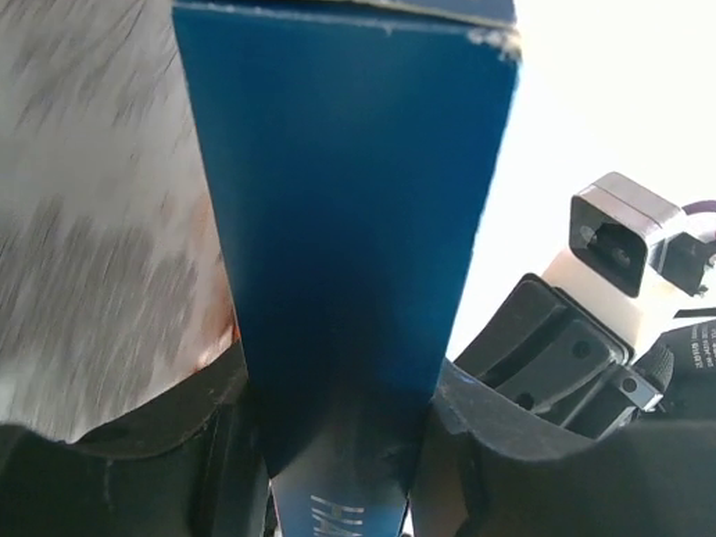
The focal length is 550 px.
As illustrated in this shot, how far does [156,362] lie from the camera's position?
199 mm

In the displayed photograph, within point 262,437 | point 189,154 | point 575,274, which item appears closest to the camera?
point 262,437

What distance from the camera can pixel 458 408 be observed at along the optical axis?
0.279ft

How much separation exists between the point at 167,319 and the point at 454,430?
149 millimetres

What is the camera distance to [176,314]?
0.21 metres

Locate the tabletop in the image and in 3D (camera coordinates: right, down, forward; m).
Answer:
(33, 204), at (-0.071, -0.014, 0.116)

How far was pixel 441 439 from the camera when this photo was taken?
0.07 meters

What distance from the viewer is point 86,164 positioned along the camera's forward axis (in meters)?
0.13

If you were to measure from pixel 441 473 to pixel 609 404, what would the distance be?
0.20 m

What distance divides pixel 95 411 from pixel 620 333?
0.695 ft

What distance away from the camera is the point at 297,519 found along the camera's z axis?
0.13 meters

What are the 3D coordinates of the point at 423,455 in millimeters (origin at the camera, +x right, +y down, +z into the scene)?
(10, 29, 85)

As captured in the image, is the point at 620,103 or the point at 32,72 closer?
the point at 32,72

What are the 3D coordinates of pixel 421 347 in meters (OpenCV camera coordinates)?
(0.009, 0.011, 0.078)

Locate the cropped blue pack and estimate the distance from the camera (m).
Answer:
[353,204], 0.060 m

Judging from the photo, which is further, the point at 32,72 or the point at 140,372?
the point at 140,372

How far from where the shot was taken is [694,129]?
2.245 feet

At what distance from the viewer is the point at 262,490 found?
109 millimetres

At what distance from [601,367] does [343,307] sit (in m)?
0.19
